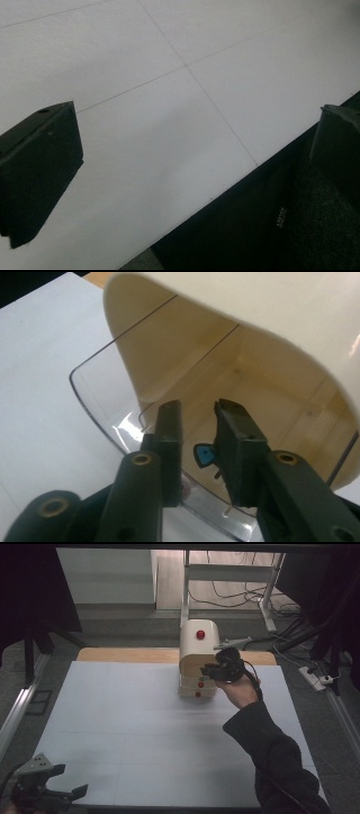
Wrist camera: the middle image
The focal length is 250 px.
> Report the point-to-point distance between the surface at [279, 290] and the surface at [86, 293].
45.4cm
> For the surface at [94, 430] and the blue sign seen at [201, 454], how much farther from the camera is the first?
14.3cm
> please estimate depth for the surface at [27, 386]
33.3cm
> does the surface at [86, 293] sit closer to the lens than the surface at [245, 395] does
no
